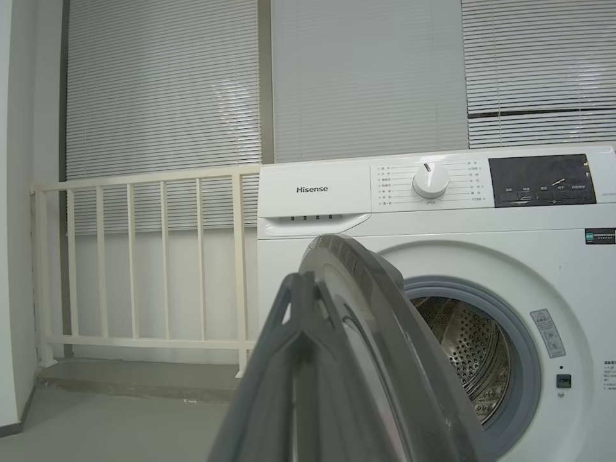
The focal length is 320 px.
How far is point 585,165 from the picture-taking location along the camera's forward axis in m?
0.448

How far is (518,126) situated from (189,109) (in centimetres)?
120.1

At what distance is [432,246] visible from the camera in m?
0.475

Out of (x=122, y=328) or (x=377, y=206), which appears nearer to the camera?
(x=377, y=206)

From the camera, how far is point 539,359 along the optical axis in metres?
0.462

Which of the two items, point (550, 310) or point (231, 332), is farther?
point (231, 332)

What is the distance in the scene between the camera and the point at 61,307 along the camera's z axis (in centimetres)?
130.4

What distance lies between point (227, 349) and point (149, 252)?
0.479 m

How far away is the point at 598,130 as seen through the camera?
1.006 m

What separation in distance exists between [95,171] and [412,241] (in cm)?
133.5

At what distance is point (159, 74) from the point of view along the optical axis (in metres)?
1.220

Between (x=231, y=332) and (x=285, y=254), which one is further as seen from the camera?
(x=231, y=332)

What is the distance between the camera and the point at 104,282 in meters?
1.253

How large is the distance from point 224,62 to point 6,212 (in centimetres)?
92.2

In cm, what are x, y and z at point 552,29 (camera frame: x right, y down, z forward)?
(83.8, -69.4, 101.0)

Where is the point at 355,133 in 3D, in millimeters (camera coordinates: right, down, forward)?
(172, -351, 1126)

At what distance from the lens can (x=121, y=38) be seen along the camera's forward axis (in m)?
1.235

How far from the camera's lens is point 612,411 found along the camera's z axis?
427 millimetres

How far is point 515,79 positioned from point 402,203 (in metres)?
0.934

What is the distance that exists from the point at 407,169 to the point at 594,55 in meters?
1.099

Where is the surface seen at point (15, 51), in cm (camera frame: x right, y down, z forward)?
(-103.5, -63.6, 103.7)

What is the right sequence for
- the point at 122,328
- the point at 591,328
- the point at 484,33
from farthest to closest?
the point at 122,328 > the point at 484,33 > the point at 591,328

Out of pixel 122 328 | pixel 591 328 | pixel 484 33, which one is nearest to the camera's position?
pixel 591 328
